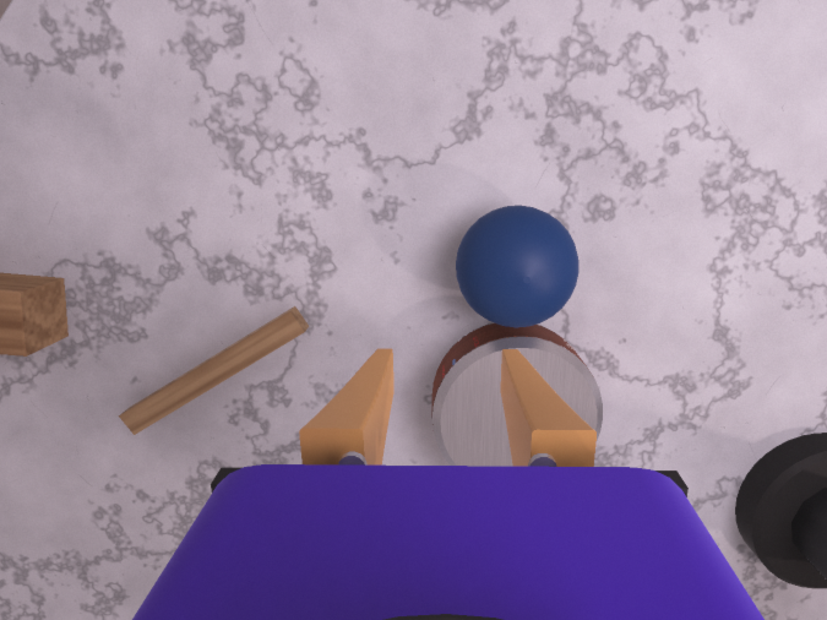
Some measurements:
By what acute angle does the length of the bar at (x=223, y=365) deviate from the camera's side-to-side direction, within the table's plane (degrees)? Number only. 32
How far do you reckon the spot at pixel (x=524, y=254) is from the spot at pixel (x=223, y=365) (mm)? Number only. 168
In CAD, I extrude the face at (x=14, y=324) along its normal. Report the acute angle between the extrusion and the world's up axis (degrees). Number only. 1
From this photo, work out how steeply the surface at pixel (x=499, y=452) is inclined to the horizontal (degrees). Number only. 0
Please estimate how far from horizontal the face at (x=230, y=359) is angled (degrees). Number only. 0
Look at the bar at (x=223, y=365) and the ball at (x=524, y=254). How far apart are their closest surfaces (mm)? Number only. 85
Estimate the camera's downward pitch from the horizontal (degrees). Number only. 74
